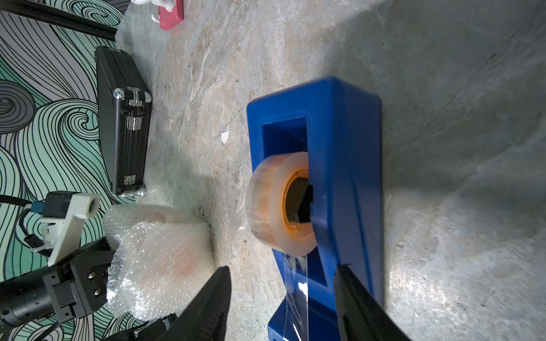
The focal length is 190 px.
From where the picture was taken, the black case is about forty centimetres away.
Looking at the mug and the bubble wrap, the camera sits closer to the bubble wrap.
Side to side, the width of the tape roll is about three centimetres.
